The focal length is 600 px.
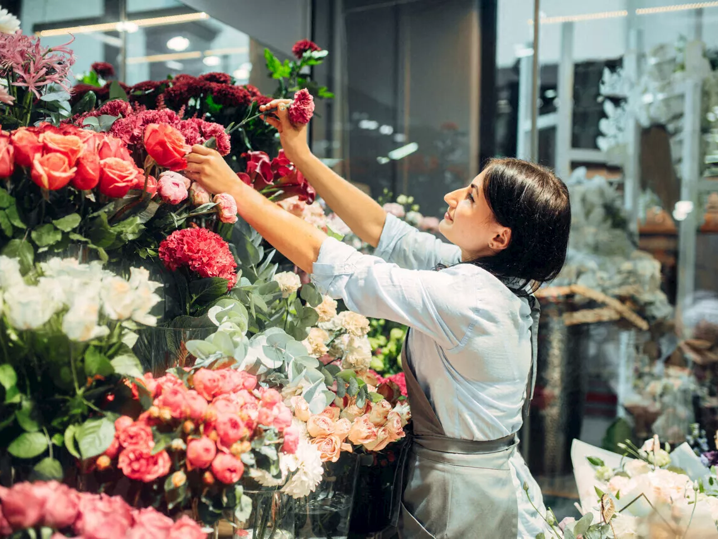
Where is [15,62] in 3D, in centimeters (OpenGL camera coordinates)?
(-62, 37, -107)

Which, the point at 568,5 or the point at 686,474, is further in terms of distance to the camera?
the point at 568,5

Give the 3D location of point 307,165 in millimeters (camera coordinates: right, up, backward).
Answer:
(-130, 264, -1533)

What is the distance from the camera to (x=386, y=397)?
148cm

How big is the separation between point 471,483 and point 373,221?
2.46 feet

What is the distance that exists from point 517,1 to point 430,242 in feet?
4.71

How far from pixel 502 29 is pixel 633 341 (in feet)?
4.66

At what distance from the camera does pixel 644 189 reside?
2527 mm

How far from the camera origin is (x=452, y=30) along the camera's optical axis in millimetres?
2549

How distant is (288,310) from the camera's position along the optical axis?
4.46 ft

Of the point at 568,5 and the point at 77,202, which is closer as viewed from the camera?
the point at 77,202

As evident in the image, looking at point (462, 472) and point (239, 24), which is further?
point (239, 24)

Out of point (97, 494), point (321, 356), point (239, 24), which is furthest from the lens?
point (239, 24)

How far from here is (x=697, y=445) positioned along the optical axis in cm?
250

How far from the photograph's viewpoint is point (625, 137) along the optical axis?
2.55 metres

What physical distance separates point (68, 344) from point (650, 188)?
7.79 ft

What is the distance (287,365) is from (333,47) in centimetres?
191

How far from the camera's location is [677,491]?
1405 mm

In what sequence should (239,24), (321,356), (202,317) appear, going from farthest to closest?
(239,24) → (321,356) → (202,317)

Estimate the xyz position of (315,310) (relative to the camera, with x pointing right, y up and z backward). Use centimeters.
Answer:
(-10, -10, -143)

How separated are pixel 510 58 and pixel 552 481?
1831mm

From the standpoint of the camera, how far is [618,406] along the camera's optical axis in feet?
8.50

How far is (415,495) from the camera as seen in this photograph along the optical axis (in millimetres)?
1290
